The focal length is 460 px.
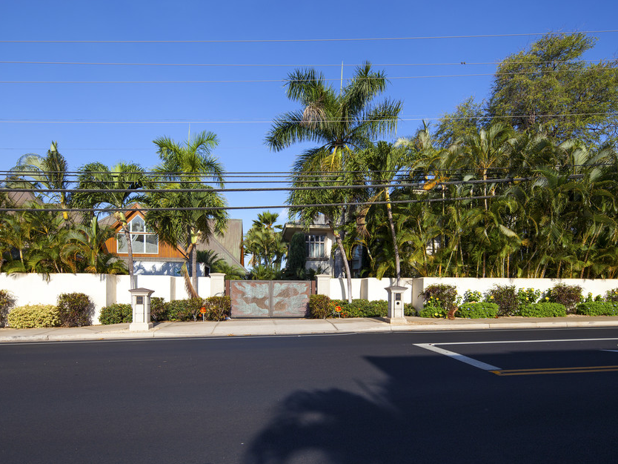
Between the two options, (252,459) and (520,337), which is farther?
(520,337)

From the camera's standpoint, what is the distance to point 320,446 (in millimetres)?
5021

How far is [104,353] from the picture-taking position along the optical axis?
1112 cm

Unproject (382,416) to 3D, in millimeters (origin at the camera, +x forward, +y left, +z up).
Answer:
(5948, -950, -2383)

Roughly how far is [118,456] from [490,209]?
16637 millimetres

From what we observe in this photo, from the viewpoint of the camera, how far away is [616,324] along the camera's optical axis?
16742 mm

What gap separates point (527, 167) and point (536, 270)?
4.43 metres

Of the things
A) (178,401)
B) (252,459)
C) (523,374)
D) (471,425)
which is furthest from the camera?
(523,374)

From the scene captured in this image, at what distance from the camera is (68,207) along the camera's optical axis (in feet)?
59.7

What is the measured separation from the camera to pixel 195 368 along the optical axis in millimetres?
9041

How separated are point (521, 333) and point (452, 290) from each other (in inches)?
150

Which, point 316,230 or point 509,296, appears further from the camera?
point 316,230

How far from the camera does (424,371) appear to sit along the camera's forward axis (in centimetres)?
846

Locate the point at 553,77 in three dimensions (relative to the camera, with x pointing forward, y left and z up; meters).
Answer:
(25.19, -13.48, 8.54)

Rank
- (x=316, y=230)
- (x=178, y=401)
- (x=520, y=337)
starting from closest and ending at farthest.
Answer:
(x=178, y=401)
(x=520, y=337)
(x=316, y=230)

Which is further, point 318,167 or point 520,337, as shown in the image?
point 318,167

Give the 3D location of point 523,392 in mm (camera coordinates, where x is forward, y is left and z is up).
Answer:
(7075, -3284, -2455)

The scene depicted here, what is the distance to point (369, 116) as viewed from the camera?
64.9 feet

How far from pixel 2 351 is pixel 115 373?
5188mm

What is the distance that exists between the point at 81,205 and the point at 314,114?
1005 centimetres

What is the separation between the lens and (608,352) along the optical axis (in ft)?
34.7

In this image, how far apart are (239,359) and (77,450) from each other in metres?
5.07

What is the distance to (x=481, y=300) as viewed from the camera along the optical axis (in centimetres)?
1852
